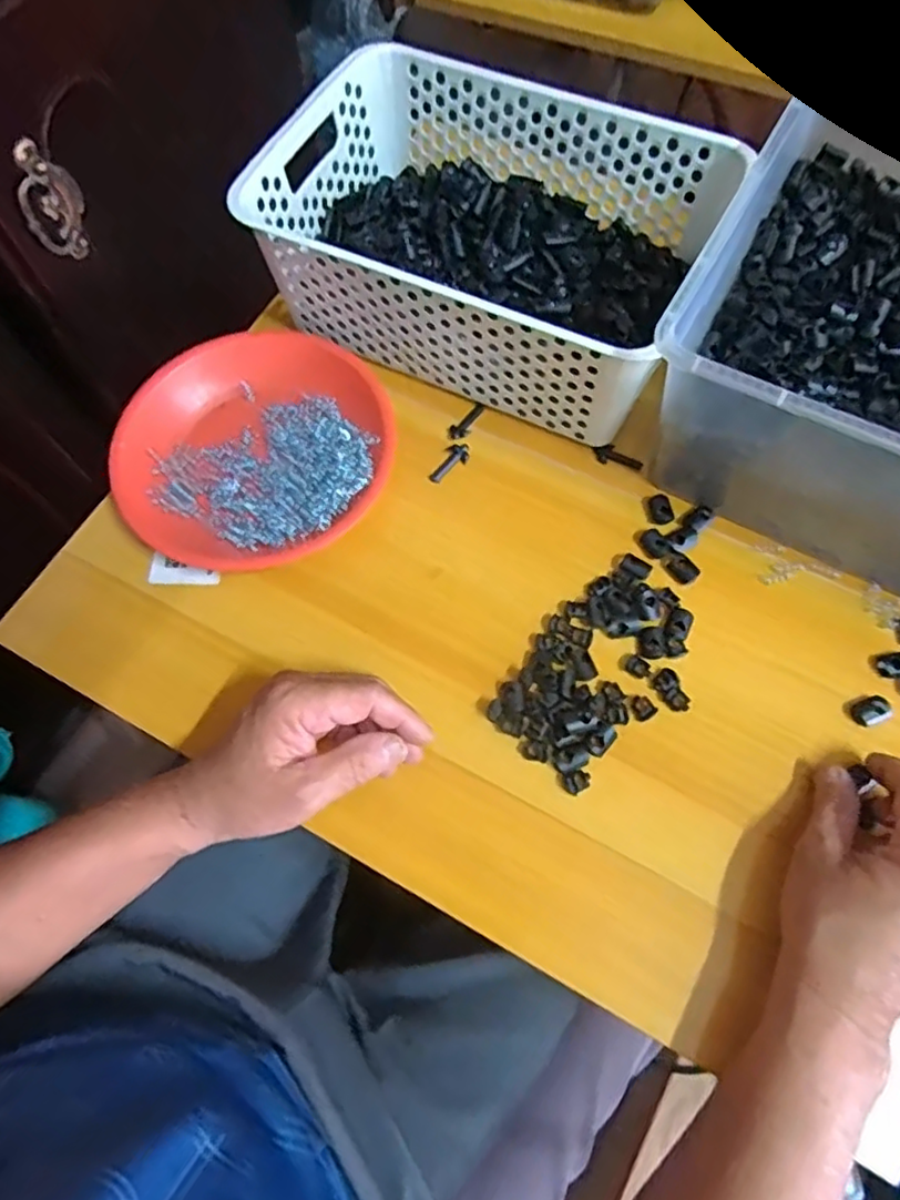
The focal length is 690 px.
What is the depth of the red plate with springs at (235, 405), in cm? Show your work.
Edges: (109, 451), (394, 451)
True size ~ 20.3 cm
Apparent size = 394 - 109 = 285 px
Distance from the camera = focal length * true size / apparent size = 690 * 20.3 / 285 = 49.1 cm
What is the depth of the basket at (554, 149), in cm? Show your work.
Edges: (227, 191), (658, 364)
True size ~ 33.8 cm
Apparent size = sqrt((658 - 227)**2 + (364 - 191)**2) = 464 px
Distance from the camera = focal length * true size / apparent size = 690 * 33.8 / 464 = 50.3 cm
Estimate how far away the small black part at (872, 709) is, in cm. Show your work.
Edges: (846, 710), (893, 710)
True size ~ 2.8 cm
Apparent size = 893 - 846 = 47 px
Distance from the camera = focal length * true size / apparent size = 690 * 2.8 / 47 = 41.1 cm
